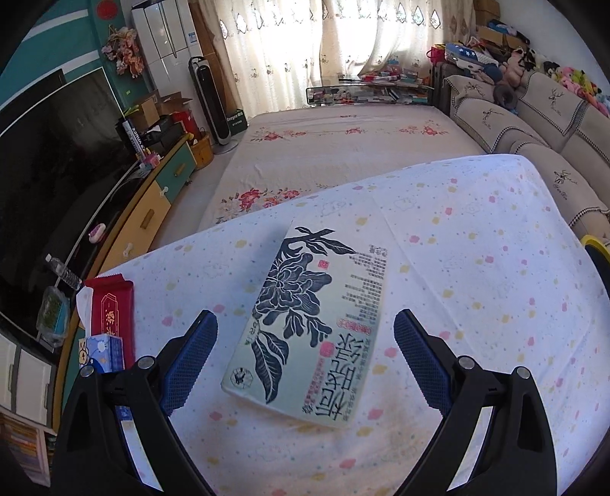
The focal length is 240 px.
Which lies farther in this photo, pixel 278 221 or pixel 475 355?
pixel 278 221

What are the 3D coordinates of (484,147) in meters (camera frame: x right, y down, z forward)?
(1.276, -0.730, 1.152)

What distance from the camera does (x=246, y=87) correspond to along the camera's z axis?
2047 mm

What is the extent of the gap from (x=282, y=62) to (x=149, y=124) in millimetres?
1515

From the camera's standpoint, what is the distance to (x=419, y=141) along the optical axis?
1.317 metres

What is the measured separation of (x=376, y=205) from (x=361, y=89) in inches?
91.49

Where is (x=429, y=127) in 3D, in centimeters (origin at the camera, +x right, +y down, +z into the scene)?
(97.9, -95.7, 144.3)

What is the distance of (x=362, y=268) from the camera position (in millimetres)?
144

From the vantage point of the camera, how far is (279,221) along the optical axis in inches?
7.88

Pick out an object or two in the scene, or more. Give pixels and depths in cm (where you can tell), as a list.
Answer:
- water bottle (65, 272)
- floral bed (343, 152): 130.9 cm
- TV cabinet (152, 206): 123.0 cm
- table (476, 290): 15.2 cm
- red packet (110, 316): 16.4 cm
- pale green book (309, 324): 12.5 cm

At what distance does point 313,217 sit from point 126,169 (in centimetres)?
173.6

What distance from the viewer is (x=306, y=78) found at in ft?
6.592

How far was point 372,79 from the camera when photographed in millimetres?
1813

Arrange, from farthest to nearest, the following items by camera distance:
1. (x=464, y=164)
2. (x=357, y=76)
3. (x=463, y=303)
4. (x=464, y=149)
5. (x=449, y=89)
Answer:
(x=357, y=76) > (x=449, y=89) > (x=464, y=149) > (x=464, y=164) > (x=463, y=303)

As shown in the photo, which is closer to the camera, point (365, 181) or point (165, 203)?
point (365, 181)

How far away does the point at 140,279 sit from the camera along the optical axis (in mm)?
186

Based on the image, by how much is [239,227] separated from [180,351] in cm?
13.9

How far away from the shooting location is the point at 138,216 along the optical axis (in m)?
1.100
